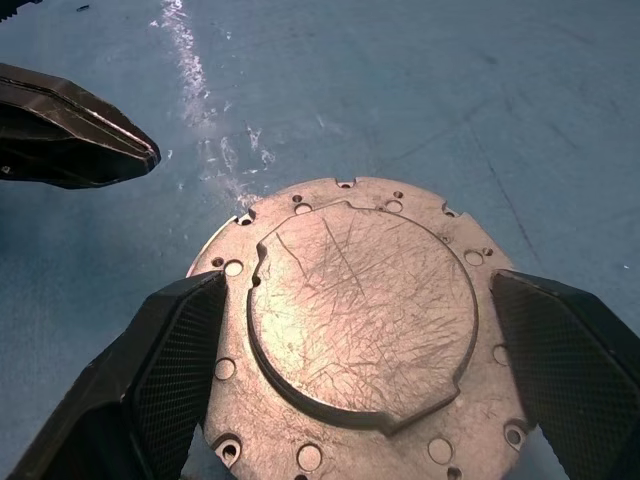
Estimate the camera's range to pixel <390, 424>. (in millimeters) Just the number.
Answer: 75
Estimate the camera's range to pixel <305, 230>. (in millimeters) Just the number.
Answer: 104
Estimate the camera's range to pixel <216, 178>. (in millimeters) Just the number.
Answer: 182
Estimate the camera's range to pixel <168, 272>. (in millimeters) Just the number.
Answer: 156
